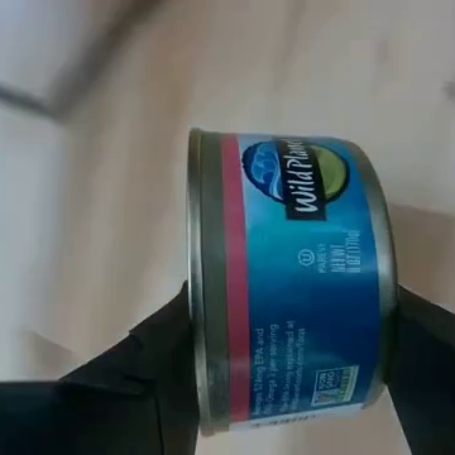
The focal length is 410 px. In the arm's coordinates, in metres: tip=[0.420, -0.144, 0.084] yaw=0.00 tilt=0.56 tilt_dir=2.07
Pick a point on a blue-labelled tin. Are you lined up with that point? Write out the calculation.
Blue-labelled tin: pixel (290, 285)
Going straight down, the gripper lands at: (290, 303)
Error right in the picture ≈ 0.006 m
Error up in the picture ≈ 0.004 m
Picture right, in the arm's axes = (cos(yaw), sin(yaw)) = (cos(0.00), sin(0.00)) = (1.000, 0.000)
Picture up, in the arm's axes = (-sin(yaw), cos(yaw)) = (0.000, 1.000)
Move = error right × picture right + error up × picture up = 0.006 × (1.000, 0.000) + 0.004 × (0.000, 1.000) = (0.006, 0.004) m
Goal = tip + move = (0.420, -0.144) + (0.006, 0.004) = (0.426, -0.140) m
Length of the move = √(0.006² + 0.004²) = 0.007 m
Lined up (within 0.02 m)? 0.007 < 0.02, so yes
